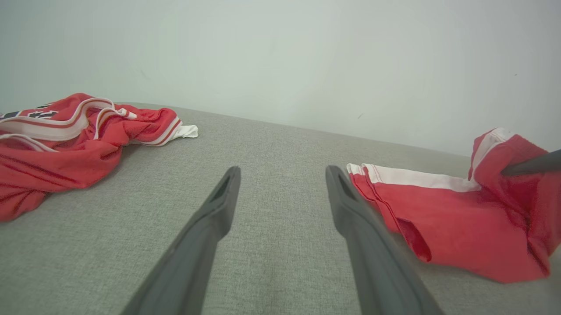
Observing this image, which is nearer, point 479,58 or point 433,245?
point 433,245

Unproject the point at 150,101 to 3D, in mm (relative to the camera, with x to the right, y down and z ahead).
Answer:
(-348, -178, 565)

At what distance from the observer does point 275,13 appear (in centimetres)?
46.4

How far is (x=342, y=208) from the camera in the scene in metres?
0.08

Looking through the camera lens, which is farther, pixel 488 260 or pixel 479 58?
pixel 479 58

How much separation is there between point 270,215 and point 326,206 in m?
0.07

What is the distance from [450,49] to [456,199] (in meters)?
0.44

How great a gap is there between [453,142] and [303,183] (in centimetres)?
62.9

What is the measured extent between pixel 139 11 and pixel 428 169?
679 mm

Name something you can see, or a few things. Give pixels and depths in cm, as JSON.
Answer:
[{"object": "garment", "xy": [460, 218], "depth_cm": 23.0}]

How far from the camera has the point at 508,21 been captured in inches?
18.03

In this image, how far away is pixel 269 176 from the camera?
10.66 inches

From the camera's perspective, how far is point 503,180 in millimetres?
266

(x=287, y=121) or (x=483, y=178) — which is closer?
(x=483, y=178)

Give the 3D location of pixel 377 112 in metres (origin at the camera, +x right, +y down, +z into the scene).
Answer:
(0.270, -0.152, 0.588)

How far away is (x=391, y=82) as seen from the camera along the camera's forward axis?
0.54m

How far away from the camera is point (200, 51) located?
503mm

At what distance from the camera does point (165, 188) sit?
229 mm
